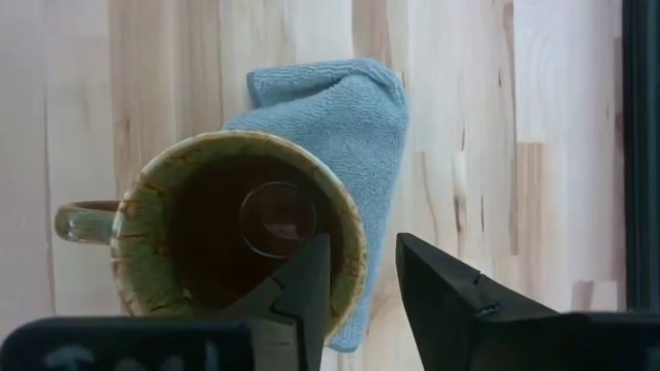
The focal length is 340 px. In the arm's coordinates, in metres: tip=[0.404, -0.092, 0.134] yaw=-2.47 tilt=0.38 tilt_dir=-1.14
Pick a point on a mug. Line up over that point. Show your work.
Mug: at (125, 225)
Going straight down, the gripper lands at: (350, 234)
Error right in the picture ≈ -0.090 m
Error up in the picture ≈ 0.004 m
Picture right, in the arm's axes = (cos(yaw), sin(yaw)) = (cos(-2.47), sin(-2.47)) = (-0.783, -0.622)
Picture up, in the arm's axes = (-sin(yaw), cos(yaw)) = (0.622, -0.783)
Move = error right · picture right + error up · picture up = -0.090 · (-0.783, -0.622) + 0.004 · (0.622, -0.783) = (0.073, 0.053) m
Goal = tip + move = (0.404, -0.092) + (0.073, 0.053) = (0.477, -0.039) m
Length of the move = √(0.073² + 0.053²) = 0.090 m
Already lined up (within 0.02 m)? 0.090 ≥ 0.02, so no
